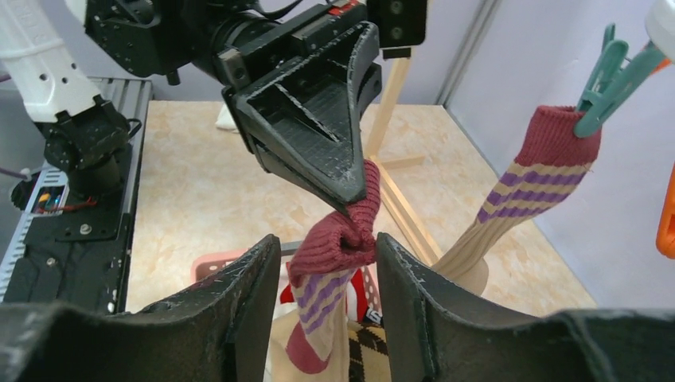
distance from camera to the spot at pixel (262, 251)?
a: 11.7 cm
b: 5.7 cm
a
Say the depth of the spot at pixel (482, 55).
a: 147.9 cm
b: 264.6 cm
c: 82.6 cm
c
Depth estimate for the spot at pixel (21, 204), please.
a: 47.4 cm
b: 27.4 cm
a
